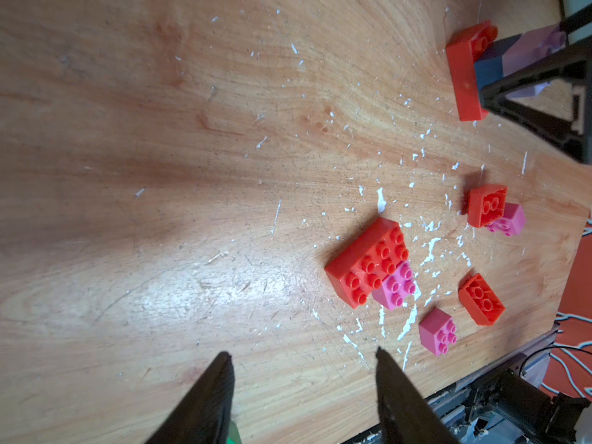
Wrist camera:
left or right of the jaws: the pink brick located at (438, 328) right
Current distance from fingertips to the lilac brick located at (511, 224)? 28.8cm
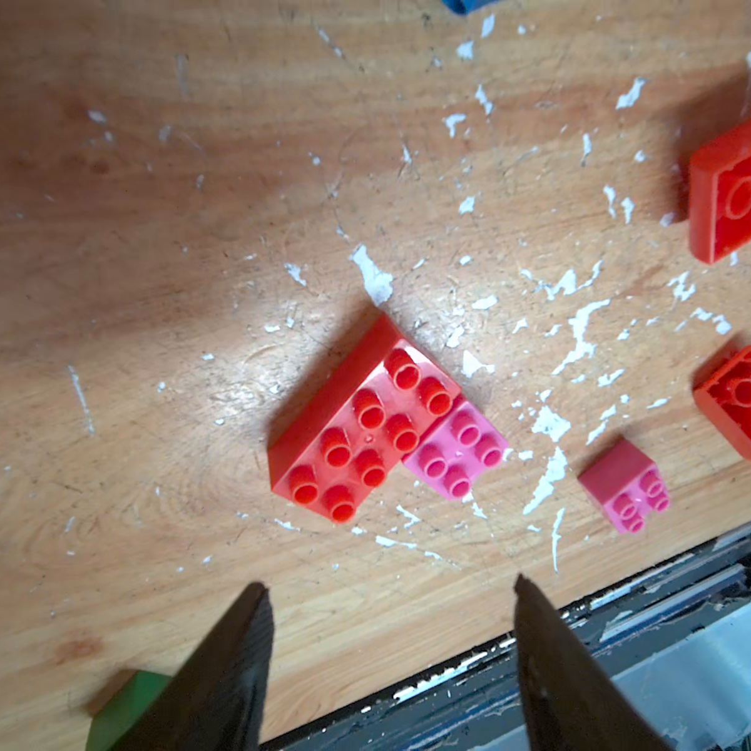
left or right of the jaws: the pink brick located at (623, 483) right
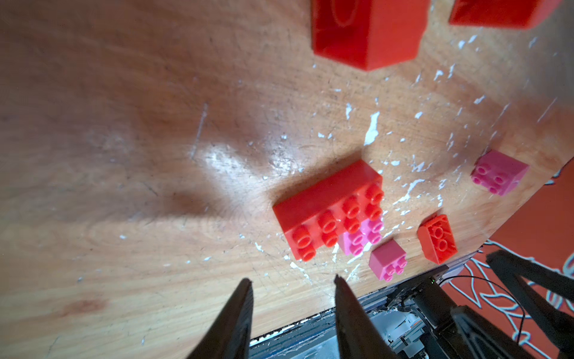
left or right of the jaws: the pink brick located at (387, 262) right
